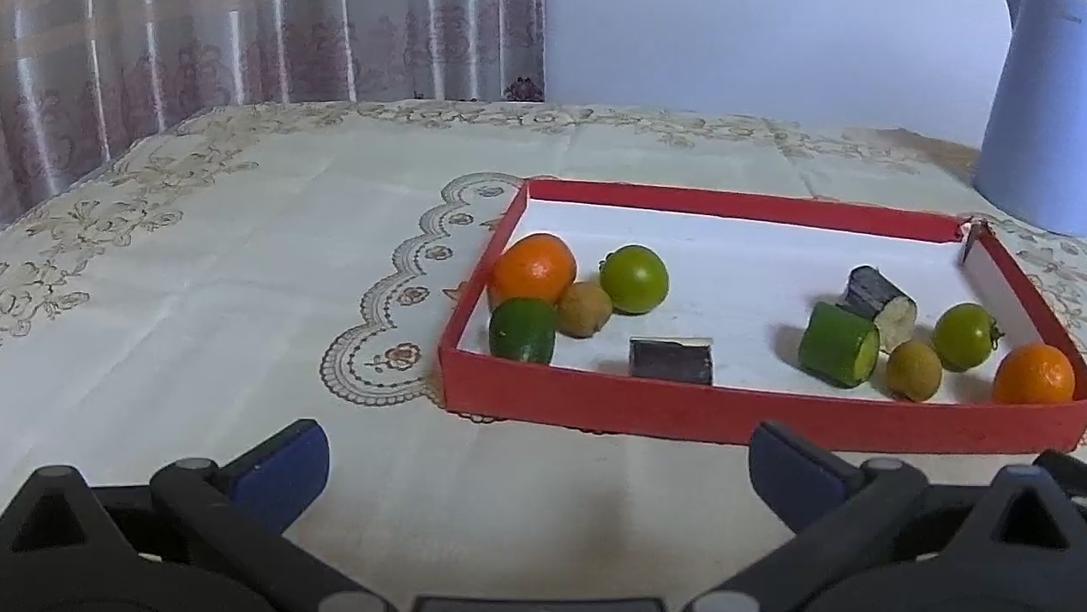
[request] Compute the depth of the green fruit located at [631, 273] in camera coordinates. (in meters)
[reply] ~0.32 meters
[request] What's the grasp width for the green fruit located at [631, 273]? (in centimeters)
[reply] ~3 centimeters
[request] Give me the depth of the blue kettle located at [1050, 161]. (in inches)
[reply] ~17 inches
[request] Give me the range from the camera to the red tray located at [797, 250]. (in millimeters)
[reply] ~393 millimeters
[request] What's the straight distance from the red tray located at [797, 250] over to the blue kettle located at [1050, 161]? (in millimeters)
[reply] ~318 millimeters
